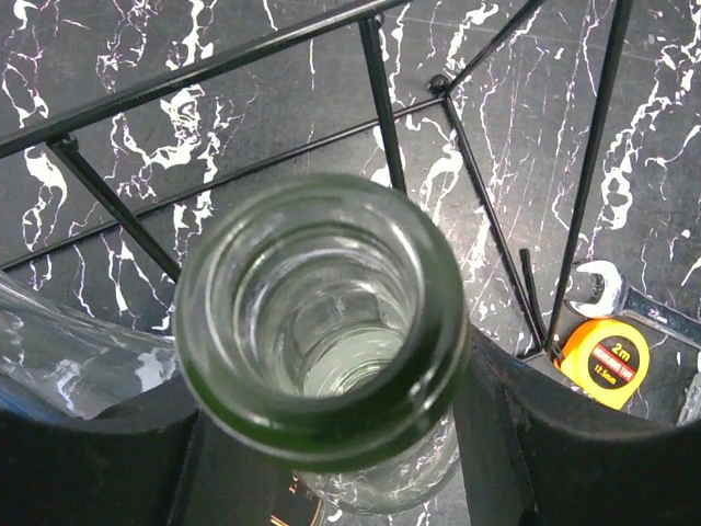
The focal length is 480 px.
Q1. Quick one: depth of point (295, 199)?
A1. 9.0 cm.

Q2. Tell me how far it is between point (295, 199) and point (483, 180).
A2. 26.2 cm.

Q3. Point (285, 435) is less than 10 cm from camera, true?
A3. Yes.

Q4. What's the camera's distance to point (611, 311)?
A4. 33.1 cm.

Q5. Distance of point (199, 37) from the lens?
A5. 30.9 cm.

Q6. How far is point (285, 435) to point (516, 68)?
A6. 32.0 cm.

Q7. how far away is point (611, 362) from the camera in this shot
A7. 32.2 cm.

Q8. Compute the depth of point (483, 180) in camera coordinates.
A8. 32.6 cm.

